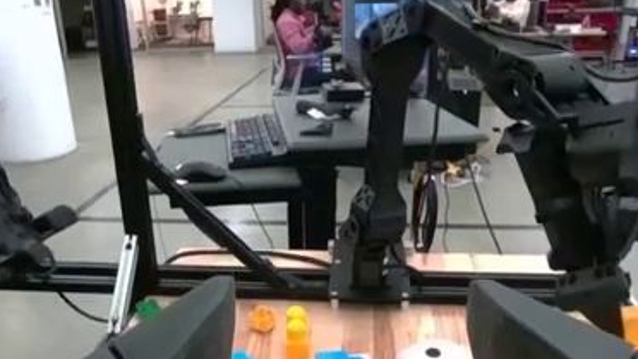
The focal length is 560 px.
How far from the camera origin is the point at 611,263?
1.630 feet

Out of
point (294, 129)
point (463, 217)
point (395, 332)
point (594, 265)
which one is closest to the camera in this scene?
point (594, 265)

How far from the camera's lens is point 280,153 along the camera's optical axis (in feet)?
4.242

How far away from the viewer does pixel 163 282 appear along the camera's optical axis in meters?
0.903

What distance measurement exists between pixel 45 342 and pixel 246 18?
4122 mm

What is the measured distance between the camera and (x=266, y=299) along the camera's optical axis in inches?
34.30

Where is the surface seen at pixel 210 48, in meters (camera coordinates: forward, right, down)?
(5.914, -1.151, -1.367)

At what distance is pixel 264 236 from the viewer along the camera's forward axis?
271.9 cm

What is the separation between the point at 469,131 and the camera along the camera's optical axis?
4.370 ft

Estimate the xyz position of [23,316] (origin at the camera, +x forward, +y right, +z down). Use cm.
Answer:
(243.7, -133.3, 61.7)

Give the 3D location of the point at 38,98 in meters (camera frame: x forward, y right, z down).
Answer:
(3.960, -2.013, -0.577)

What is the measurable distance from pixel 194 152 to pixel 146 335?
1.390 metres

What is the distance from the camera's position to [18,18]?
3.732 m

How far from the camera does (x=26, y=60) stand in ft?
12.645

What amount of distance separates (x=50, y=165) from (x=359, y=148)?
3.803 meters

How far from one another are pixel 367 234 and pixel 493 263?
28.5cm

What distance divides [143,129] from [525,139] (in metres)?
0.547

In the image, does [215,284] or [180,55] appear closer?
[215,284]

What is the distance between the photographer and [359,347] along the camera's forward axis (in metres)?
0.754

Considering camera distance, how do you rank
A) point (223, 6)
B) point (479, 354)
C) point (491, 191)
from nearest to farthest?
1. point (479, 354)
2. point (491, 191)
3. point (223, 6)

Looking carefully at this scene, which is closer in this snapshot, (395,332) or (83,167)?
(395,332)

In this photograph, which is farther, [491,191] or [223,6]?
[223,6]

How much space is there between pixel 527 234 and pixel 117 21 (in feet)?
9.298
